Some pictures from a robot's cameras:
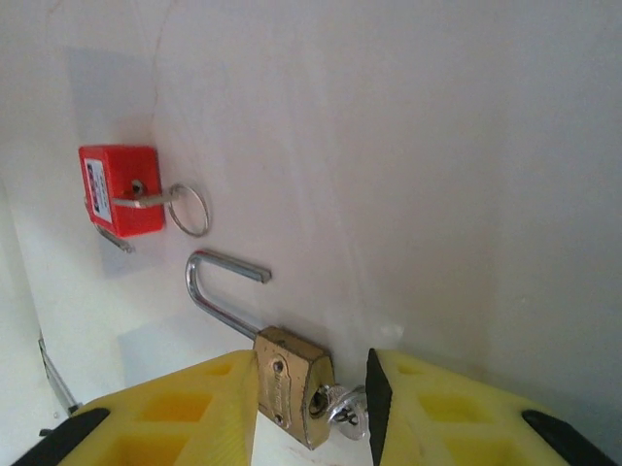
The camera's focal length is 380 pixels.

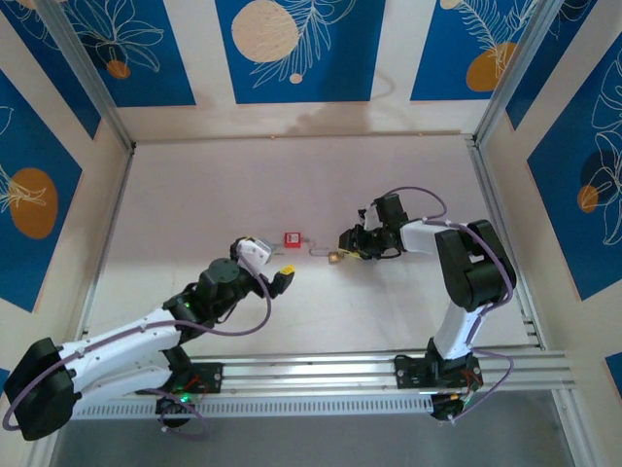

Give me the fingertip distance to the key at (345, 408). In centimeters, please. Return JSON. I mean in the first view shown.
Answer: {"value_cm": 2.1}
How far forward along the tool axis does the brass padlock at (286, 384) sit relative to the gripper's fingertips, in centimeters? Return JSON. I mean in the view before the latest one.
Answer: {"value_cm": 1.2}
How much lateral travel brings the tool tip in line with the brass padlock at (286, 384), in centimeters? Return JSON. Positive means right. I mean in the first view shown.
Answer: {"right_cm": -0.8}
